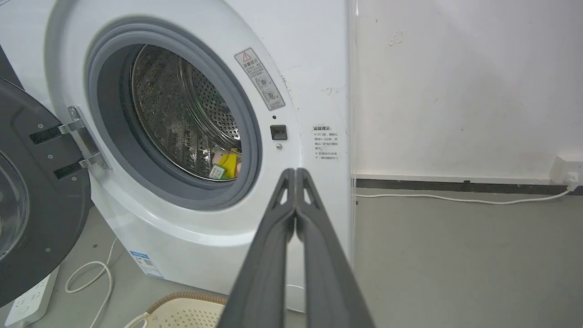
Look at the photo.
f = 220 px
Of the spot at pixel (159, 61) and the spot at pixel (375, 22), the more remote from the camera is the spot at pixel (375, 22).
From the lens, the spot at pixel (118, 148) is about 43.8cm away.
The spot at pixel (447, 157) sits 76.3cm from the camera.
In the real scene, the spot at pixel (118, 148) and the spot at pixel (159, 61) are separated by 21.1cm, point to point.
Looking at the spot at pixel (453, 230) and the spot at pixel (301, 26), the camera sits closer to the spot at pixel (301, 26).
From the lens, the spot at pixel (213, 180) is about 52.4cm away.
